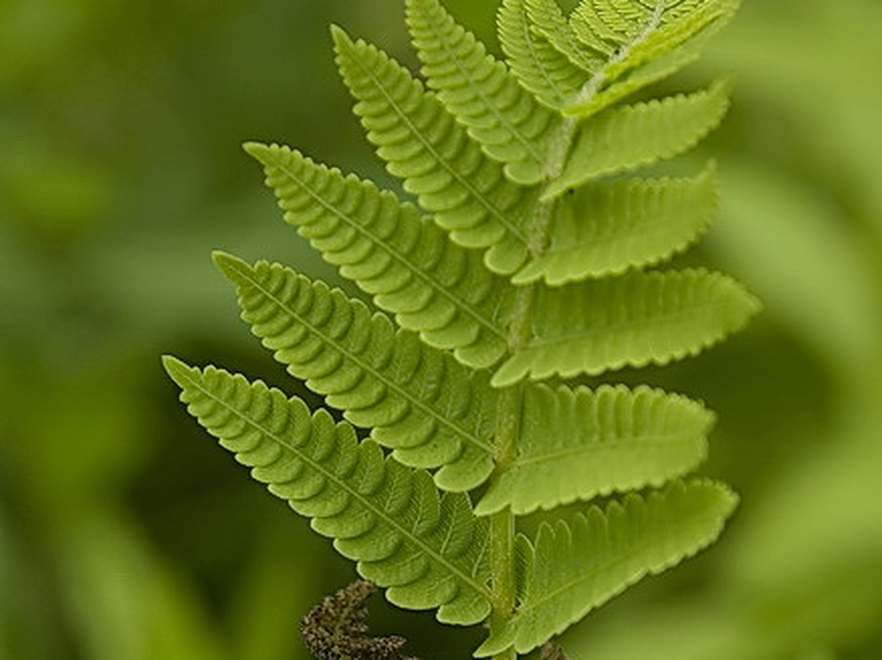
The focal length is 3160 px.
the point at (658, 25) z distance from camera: 48 centimeters
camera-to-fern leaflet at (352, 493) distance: 48 centimeters
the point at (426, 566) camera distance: 49 centimeters
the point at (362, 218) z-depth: 49 centimeters
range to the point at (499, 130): 49 centimeters
